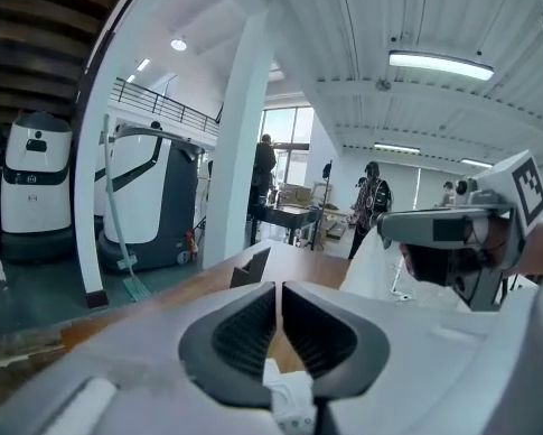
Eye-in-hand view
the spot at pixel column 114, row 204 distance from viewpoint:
69.0 cm
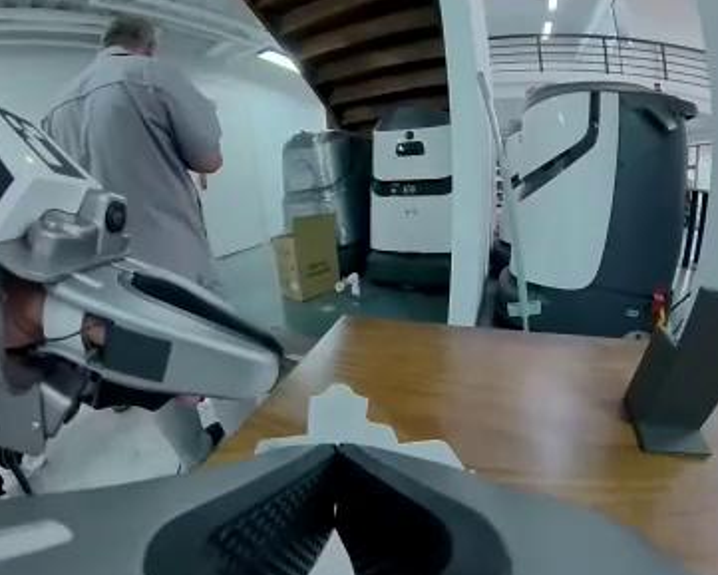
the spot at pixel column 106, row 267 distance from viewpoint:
12.6 cm
